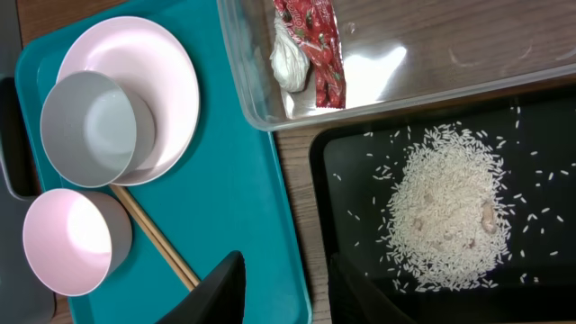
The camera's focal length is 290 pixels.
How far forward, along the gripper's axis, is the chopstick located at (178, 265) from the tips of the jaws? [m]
Estimated 0.184 metres.

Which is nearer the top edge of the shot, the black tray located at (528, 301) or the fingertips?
The fingertips are nearer the top of the shot than the black tray located at (528, 301).

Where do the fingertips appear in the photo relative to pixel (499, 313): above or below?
The fingertips appear above pixel (499, 313) in the photo.

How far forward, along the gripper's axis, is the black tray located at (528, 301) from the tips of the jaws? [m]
Estimated 0.116 metres.

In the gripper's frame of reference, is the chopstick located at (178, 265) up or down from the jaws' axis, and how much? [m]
It's 0.181 metres down.

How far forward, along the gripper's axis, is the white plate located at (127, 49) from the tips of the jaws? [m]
Estimated 0.285 metres.

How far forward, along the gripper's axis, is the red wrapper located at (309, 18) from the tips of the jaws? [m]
Estimated 0.223 metres.

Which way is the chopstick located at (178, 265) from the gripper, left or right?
Confirmed: left.

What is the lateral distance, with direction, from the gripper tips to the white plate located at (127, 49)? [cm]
That's 18.5 centimetres left.

